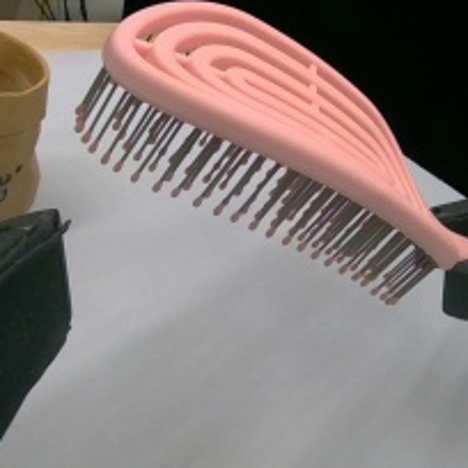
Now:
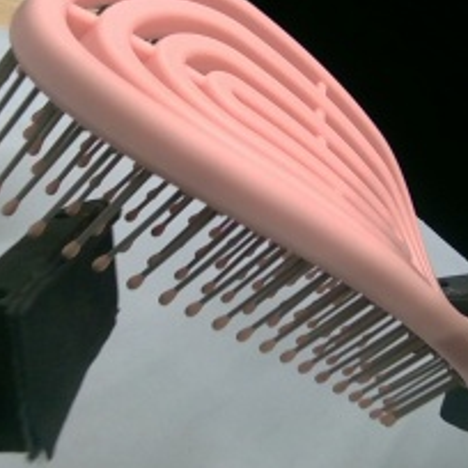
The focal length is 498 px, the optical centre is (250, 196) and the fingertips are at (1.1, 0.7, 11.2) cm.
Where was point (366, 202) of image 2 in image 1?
[353, 147]
